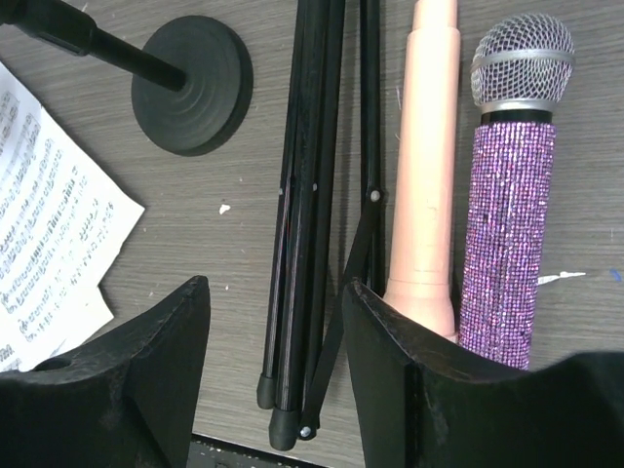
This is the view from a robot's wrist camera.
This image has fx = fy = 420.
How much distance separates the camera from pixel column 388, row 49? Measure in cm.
28.6
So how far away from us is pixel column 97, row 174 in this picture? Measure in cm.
36.2
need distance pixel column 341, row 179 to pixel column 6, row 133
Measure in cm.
36.0
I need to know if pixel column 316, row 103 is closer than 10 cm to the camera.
Nope
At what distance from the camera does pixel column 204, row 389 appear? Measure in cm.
34.1
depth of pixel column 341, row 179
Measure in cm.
29.9
